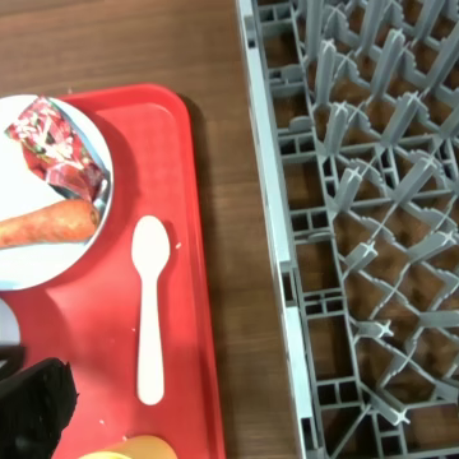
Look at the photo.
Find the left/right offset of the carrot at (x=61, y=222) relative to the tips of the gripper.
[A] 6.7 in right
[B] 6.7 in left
B
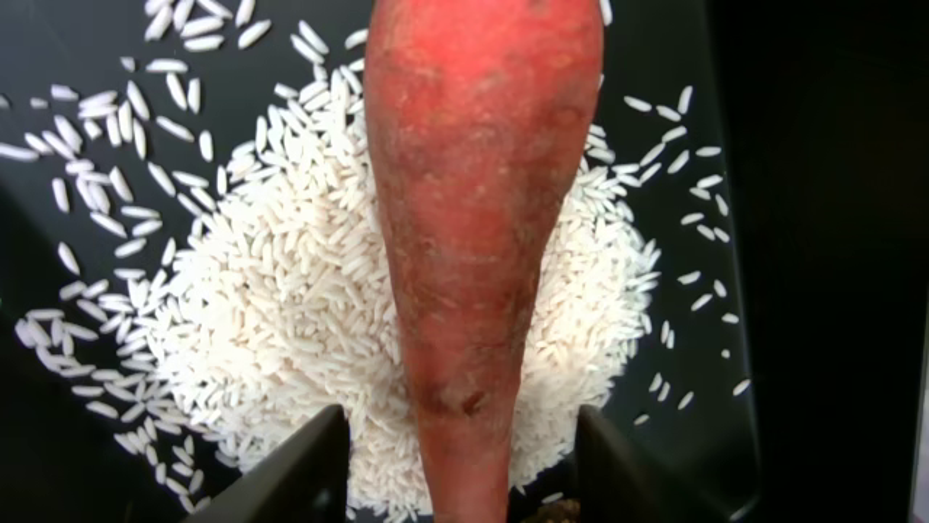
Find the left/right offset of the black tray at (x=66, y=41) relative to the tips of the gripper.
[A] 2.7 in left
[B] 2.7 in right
A
